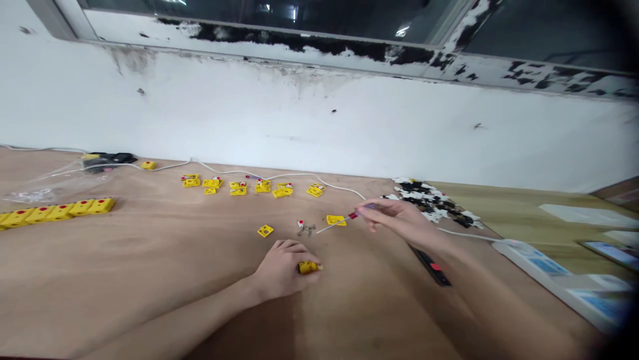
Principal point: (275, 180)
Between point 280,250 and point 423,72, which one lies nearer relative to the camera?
point 280,250

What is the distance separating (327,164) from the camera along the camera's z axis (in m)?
0.63

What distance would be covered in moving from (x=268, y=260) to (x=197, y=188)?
14.25 inches

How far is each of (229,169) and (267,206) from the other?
273mm

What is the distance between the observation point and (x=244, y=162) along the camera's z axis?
637 millimetres

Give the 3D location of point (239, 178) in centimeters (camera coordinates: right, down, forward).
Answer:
(-13.2, -1.1, 57.6)

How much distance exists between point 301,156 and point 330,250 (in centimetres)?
41.6

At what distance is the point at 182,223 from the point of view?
0.40 metres

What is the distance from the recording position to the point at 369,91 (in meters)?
0.44

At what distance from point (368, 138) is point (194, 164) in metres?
0.67

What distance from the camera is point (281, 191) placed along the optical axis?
522mm

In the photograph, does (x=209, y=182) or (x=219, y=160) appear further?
(x=219, y=160)

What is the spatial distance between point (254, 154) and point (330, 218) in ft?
1.30

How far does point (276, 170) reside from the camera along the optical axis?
2.102 feet

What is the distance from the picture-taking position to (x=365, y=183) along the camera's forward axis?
2.068ft

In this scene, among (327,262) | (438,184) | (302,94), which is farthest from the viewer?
(438,184)

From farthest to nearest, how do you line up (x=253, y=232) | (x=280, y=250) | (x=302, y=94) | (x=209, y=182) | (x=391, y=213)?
(x=209, y=182), (x=302, y=94), (x=253, y=232), (x=280, y=250), (x=391, y=213)

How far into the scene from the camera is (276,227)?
41.1cm

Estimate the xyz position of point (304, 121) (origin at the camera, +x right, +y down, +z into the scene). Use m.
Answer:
(0.094, -0.254, 0.514)

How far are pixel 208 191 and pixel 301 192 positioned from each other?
304mm

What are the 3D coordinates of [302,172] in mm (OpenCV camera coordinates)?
(108, -43, 641)

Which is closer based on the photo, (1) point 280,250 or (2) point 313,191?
(1) point 280,250

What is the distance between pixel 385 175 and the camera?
673 mm
